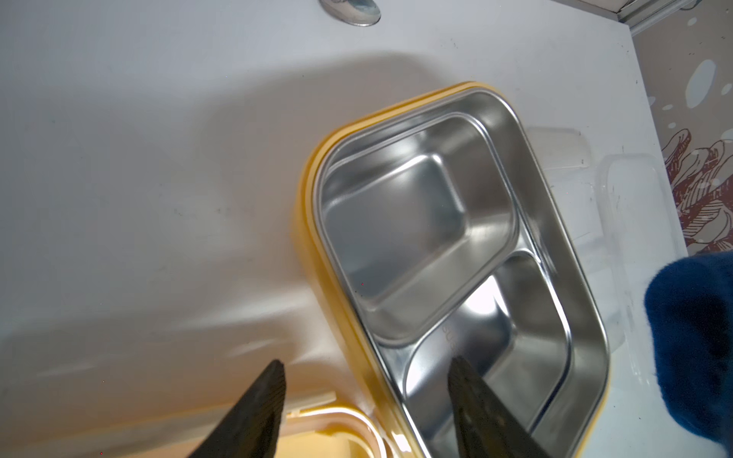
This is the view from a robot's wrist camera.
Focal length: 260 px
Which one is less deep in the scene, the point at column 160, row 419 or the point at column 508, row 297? point at column 160, row 419
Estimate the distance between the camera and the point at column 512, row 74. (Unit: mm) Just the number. 270
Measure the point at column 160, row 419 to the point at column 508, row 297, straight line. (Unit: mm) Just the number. 221
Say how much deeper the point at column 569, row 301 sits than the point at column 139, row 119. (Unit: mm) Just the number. 42
